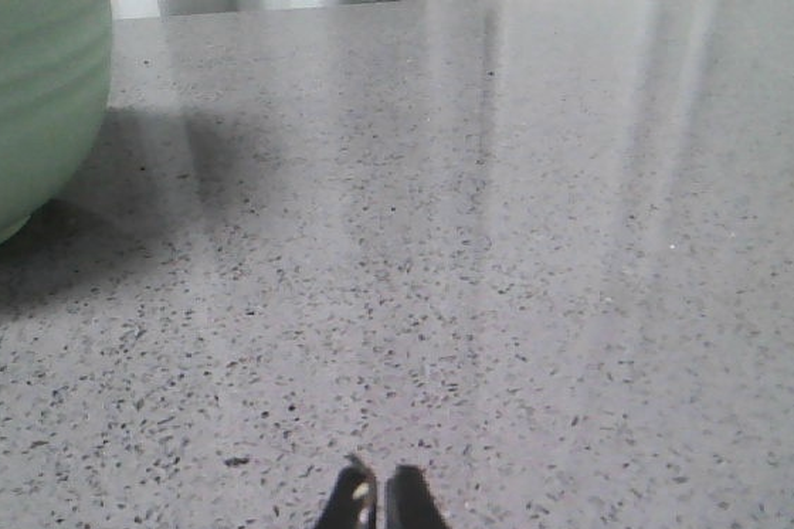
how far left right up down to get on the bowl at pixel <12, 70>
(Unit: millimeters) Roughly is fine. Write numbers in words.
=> left: one hundred seven millimetres and up: sixty-nine millimetres
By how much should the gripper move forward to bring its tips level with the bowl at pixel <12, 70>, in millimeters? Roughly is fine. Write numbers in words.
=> one hundred twenty-three millimetres
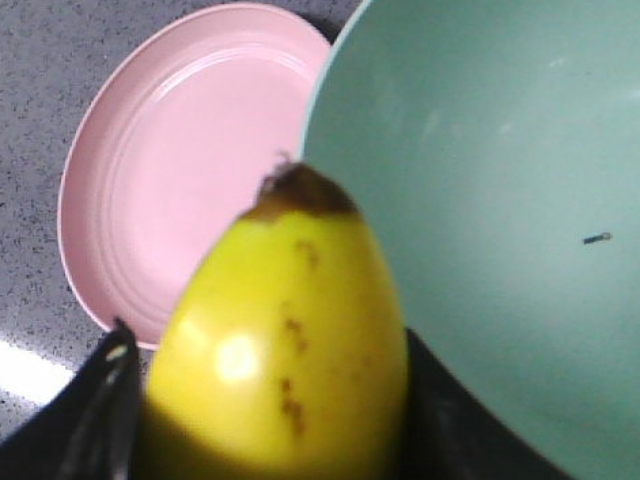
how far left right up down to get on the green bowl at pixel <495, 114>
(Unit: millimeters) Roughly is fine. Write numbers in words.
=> right: one hundred four millimetres and up: four millimetres
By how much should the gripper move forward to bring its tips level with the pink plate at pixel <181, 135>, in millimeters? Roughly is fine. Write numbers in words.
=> two hundred ninety-four millimetres
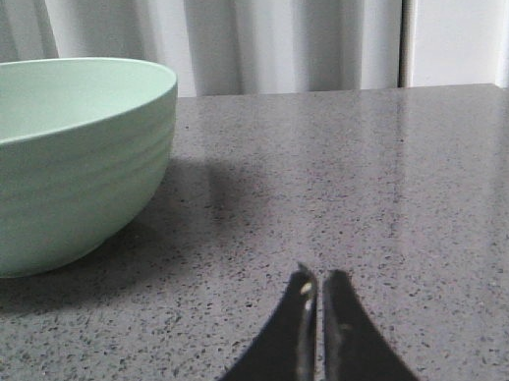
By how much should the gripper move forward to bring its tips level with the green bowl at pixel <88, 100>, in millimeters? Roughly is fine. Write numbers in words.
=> two hundred seventy millimetres
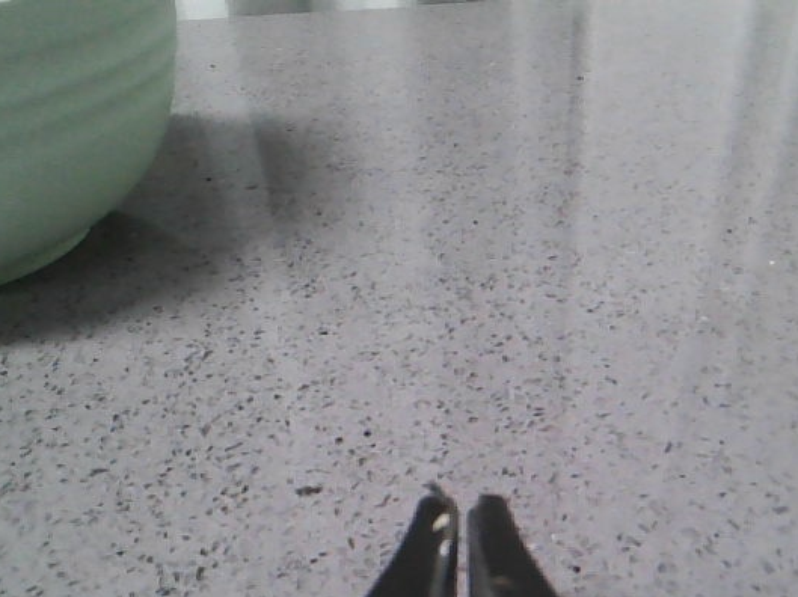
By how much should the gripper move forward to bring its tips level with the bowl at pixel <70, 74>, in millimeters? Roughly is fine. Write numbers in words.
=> one hundred twenty-three millimetres
